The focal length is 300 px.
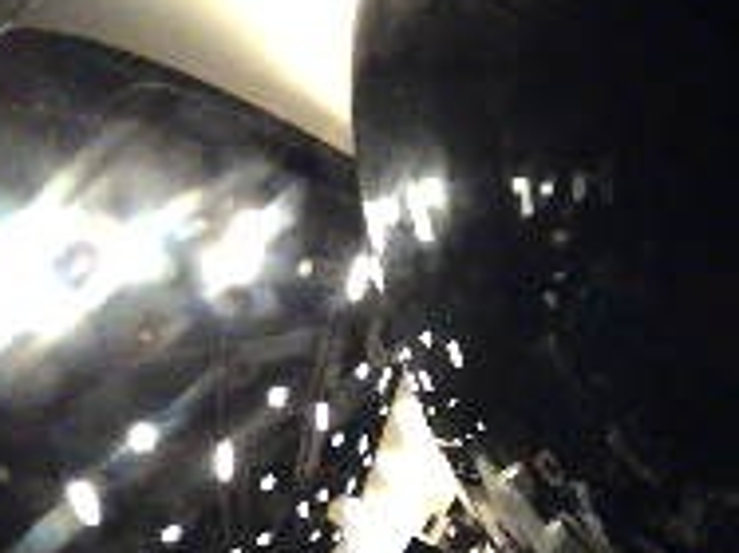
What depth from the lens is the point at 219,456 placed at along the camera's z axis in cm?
315.5

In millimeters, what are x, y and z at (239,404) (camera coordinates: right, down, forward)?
(-1672, 1522, 3486)

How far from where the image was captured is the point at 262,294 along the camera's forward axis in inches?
133.90

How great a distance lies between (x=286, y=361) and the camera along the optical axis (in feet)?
12.893

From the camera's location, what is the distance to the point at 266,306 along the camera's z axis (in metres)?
3.471

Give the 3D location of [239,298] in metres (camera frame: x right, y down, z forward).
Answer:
(-1.398, 0.213, 3.183)

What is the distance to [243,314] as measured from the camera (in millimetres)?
3270

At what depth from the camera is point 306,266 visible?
3481 mm

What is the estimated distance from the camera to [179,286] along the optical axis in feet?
8.710

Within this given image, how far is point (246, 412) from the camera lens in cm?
361.8

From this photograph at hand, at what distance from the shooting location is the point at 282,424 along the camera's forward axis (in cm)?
419.6

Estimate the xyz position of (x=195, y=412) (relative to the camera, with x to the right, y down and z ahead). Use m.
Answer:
(-2.016, 1.438, 3.022)
